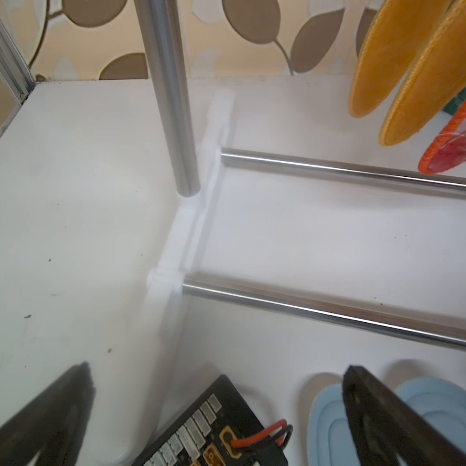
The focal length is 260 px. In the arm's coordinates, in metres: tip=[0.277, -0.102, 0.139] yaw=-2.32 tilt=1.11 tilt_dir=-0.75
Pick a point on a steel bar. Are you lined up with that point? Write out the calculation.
Steel bar: at (209, 287)
Where the gripper would land if it went straight down: (218, 407)
Gap right in the picture ≈ -0.007 m
Gap up in the picture ≈ 0.089 m
Picture right, in the arm's axes = (cos(yaw), sin(yaw)) = (cos(-2.32), sin(-2.32)) = (-0.681, -0.732)
Picture up, in the arm's axes = (-sin(yaw), cos(yaw)) = (0.732, -0.681)
Move = gap right · picture right + gap up · picture up = -0.007 · (-0.681, -0.732) + 0.089 · (0.732, -0.681) = (0.070, -0.055) m
Target = tip + move = (0.277, -0.102) + (0.070, -0.055) = (0.347, -0.157) m
Length of the move = √(0.070² + (-0.055)²) = 0.089 m
Lined up (within 0.02 m)? 0.089 ≥ 0.02, so no
